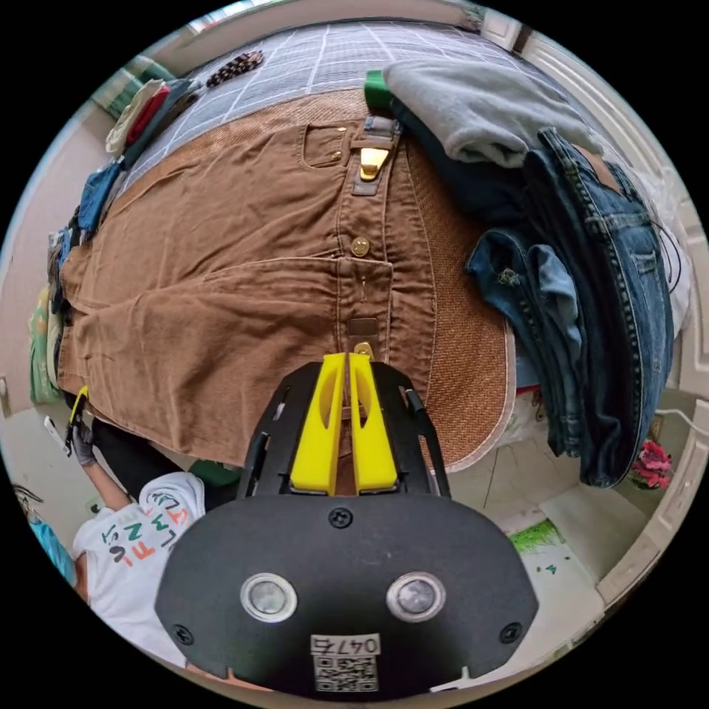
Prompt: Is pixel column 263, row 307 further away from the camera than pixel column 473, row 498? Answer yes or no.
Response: no

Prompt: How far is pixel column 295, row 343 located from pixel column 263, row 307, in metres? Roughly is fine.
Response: 0.07 m

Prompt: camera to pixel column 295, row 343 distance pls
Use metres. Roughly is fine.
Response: 0.29 m

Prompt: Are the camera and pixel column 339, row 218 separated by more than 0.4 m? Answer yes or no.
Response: no

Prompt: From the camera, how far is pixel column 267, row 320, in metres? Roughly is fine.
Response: 0.27 m

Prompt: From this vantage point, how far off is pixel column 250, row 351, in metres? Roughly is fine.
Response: 0.29 m

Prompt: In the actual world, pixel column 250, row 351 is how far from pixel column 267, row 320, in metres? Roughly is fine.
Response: 0.06 m

